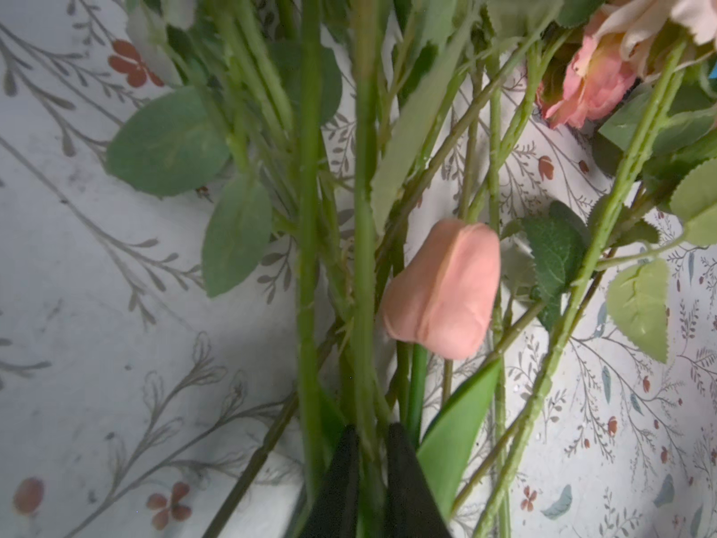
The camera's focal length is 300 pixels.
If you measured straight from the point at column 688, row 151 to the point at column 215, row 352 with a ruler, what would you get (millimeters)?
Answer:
About 222 mm
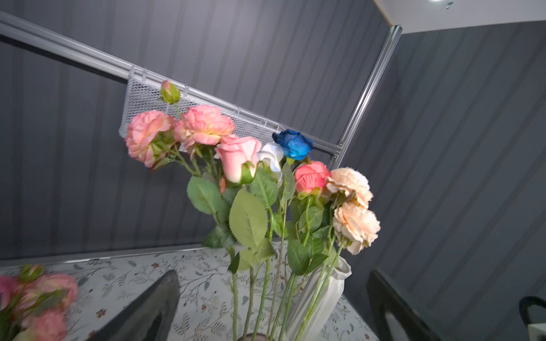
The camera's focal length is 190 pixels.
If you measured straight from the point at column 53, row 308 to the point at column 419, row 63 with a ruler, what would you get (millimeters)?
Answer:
About 1134 mm
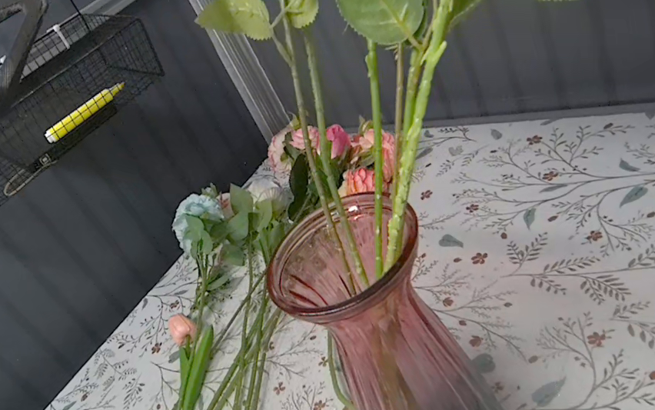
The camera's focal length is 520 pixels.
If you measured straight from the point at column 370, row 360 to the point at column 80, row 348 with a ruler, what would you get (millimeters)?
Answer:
About 661 mm
